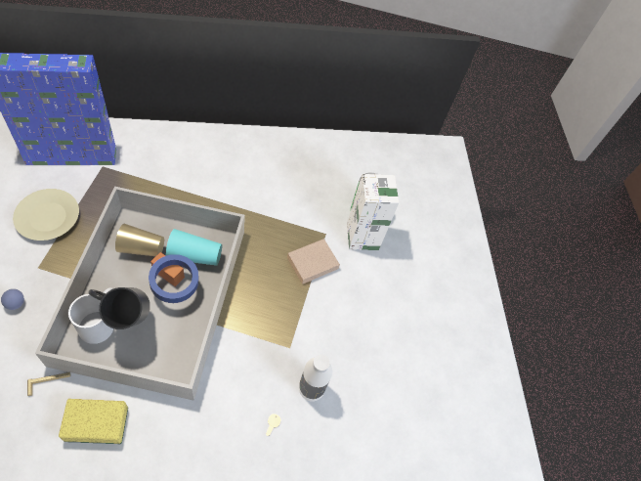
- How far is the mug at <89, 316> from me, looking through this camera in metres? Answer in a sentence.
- The distance between the lens and the mug at <89, 316> is 1.17 m.
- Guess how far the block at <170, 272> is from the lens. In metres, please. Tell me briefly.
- The block at <170, 272> is at a depth of 1.21 m.
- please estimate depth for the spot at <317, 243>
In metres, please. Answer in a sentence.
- As far as I can tell, the spot at <317, 243> is 1.32 m from the camera.
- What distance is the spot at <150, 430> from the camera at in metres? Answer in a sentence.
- Looking through the camera, the spot at <150, 430> is about 1.08 m away.
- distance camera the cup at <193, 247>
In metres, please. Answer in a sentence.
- The distance from the camera to the cup at <193, 247> is 1.22 m.
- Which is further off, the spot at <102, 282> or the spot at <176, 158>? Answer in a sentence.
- Between the spot at <102, 282> and the spot at <176, 158>, the more distant from the lens is the spot at <176, 158>.
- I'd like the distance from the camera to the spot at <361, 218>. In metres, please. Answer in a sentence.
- Measured from the camera, the spot at <361, 218> is 1.24 m away.
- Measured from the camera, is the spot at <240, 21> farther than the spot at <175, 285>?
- Yes.
